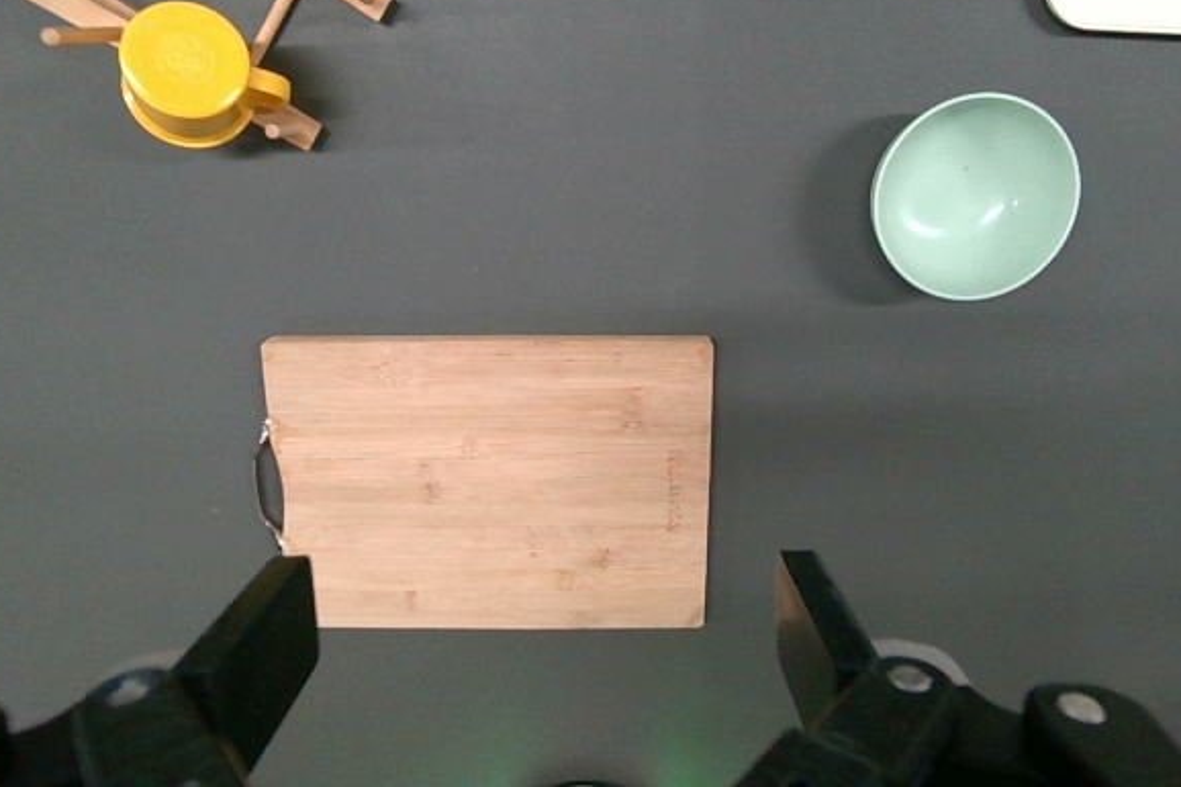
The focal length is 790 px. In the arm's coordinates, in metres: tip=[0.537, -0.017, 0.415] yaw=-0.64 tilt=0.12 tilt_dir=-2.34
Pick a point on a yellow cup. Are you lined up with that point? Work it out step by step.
Yellow cup: pixel (195, 90)
Going straight down, the gripper lands at: (592, 272)
Offset right in the picture ≈ -0.220 m
Offset up in the picture ≈ 0.128 m
Picture right, in the arm's axes = (cos(yaw), sin(yaw)) = (cos(-0.64), sin(-0.64)) = (0.802, -0.597)
Picture up, in the arm's axes = (-sin(yaw), cos(yaw)) = (0.597, 0.802)
Move = offset right × picture right + offset up × picture up = -0.220 × (0.802, -0.597) + 0.128 × (0.597, 0.802) = (-0.100, 0.234) m
Goal = tip + move = (0.537, -0.017) + (-0.100, 0.234) = (0.437, 0.217) m
Distance to move = √((-0.100)² + 0.234²) = 0.254 m
Lined up (within 0.02 m)? 0.254 ≥ 0.02, so no
